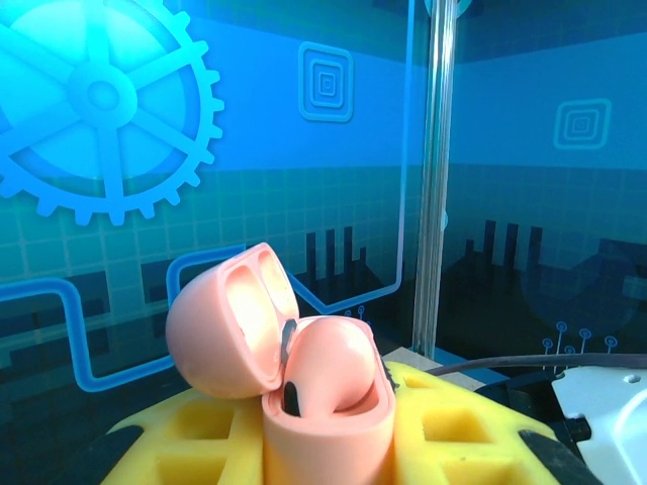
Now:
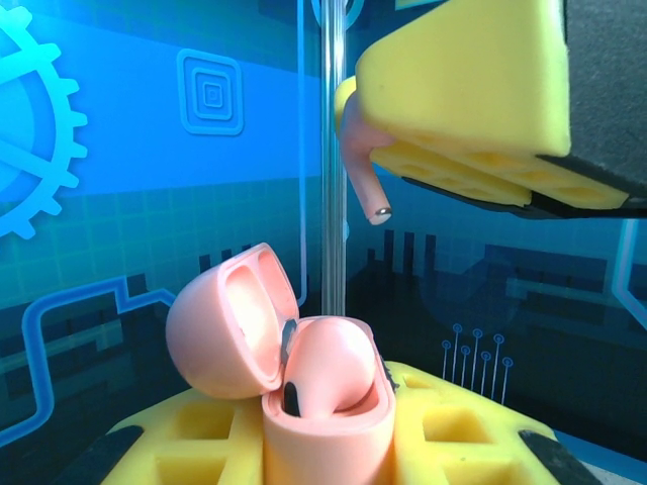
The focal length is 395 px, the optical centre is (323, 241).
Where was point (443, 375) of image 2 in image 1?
[541, 375]
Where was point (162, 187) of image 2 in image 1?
[279, 167]
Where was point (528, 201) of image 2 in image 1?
moved
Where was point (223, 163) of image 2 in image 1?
[333, 148]
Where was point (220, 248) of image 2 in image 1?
[325, 227]
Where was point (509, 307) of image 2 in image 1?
[625, 308]
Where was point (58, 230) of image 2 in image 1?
[196, 200]
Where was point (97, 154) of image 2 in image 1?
[230, 135]
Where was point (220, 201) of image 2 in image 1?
[328, 184]
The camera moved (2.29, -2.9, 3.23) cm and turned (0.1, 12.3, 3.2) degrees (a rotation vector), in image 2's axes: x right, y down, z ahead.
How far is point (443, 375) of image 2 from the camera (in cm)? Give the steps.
Match in image 1: (541, 375)
Lens distortion: small
Corrected for the turn = (541, 375) rotated by (-0.1, -12.3, -3.2) degrees = (447, 355)
Shift in y = 355 - 375 = -20 px
Pixels from centre = 355 - 241 = 114 px
Depth = (focal length × move down - pixels from centre × move ahead) / shift = (395 × (-2.9) - 114 × 3.23) / (-20) = (-1145.5 - 368.22) / (-20) = -1513.72 / (-20) = 75.7 cm
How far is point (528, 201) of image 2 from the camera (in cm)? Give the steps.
Match in image 1: it moved, so can't triangulate
Depth ≈ 10.8 cm
